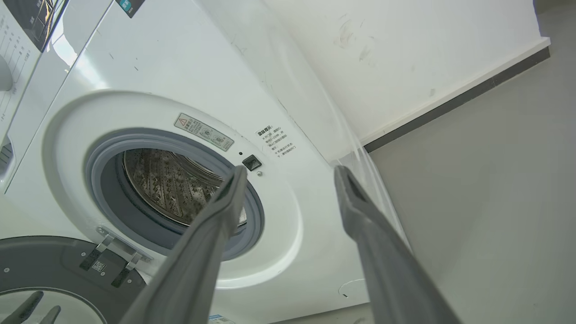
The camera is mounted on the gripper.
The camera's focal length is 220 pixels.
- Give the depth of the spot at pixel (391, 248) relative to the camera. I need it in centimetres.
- 6.7 centimetres
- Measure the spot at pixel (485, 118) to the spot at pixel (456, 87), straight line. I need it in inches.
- 5.9 inches
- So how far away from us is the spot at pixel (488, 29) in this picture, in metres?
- 0.667 metres
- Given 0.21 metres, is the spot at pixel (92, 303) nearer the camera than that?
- no
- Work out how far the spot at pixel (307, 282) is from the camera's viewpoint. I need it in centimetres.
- 49.4 centimetres
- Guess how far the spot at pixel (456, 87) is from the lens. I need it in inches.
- 30.6 inches
